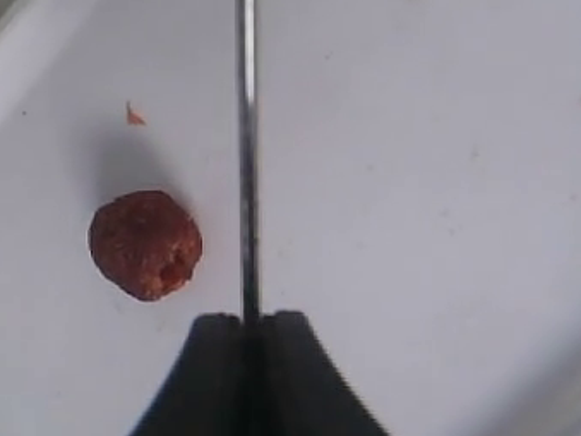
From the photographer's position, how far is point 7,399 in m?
0.244

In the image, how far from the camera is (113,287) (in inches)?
9.13

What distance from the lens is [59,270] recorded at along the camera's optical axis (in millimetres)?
240

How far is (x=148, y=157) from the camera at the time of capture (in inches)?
9.09

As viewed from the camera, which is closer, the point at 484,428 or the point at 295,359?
the point at 295,359

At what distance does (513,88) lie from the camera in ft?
0.631

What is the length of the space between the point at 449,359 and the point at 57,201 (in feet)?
0.391

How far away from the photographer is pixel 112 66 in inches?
9.39

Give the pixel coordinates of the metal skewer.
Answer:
(244, 40)

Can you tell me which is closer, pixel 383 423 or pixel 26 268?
pixel 383 423

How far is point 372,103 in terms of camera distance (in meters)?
0.205

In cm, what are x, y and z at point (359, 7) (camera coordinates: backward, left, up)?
(-20.9, -1.7, 5.2)

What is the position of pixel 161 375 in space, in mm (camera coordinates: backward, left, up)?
(-224, 34, -41)

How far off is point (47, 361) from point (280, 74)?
104 millimetres

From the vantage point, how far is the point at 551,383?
0.607 feet

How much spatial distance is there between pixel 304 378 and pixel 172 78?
0.148 m

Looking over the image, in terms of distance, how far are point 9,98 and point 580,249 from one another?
0.167 m

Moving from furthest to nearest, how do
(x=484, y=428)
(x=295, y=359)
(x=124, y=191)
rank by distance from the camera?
(x=124, y=191) → (x=484, y=428) → (x=295, y=359)
